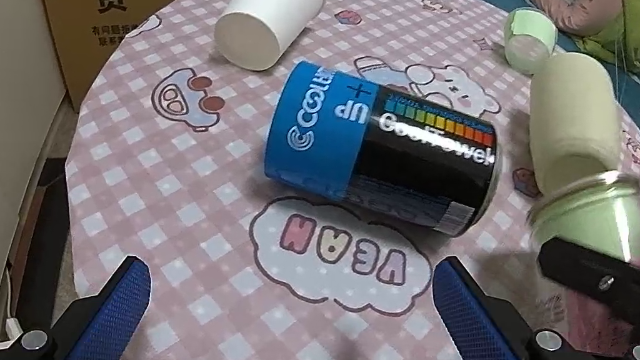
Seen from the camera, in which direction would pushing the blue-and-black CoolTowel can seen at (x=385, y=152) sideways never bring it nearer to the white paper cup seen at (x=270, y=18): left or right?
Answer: right
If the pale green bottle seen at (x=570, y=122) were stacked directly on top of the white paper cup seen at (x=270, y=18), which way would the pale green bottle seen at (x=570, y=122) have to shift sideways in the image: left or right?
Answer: left
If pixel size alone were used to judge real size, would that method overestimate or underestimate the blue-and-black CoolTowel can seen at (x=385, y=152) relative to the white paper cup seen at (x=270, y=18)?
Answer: overestimate
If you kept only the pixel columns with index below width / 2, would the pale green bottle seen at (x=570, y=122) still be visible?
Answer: no
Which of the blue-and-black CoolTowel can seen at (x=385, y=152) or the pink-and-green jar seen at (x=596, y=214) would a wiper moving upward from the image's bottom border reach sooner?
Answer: the pink-and-green jar
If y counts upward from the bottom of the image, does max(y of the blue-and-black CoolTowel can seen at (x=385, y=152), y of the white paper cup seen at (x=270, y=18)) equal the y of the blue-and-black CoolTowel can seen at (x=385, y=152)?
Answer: no
